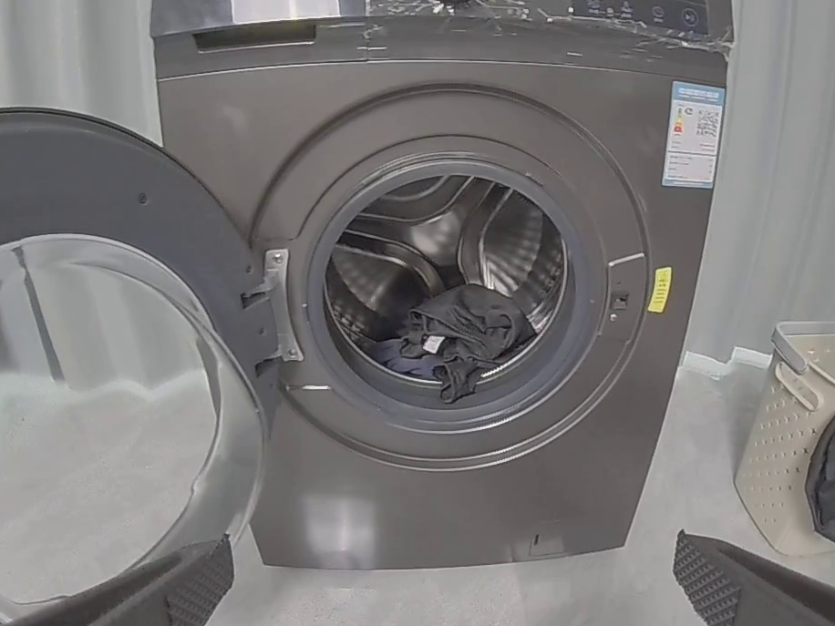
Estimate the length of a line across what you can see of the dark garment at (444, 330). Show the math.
Real span ≈ 13.1 cm
Edges: (421, 304), (480, 370)
Span in the image = √((480 − 421)² + (370 − 304)²) = 89 px
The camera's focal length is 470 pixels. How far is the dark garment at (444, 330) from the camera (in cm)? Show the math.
Distance = focal length × real span / span in the image = 470 × 13.1 / 89 = 69.2 cm
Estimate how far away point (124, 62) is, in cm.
83.6
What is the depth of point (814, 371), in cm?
60.6
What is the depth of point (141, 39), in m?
0.82
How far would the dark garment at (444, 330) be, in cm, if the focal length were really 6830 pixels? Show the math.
Distance = focal length × real span / span in the image = 6830 × 13.1 / 89 = 1005.3 cm
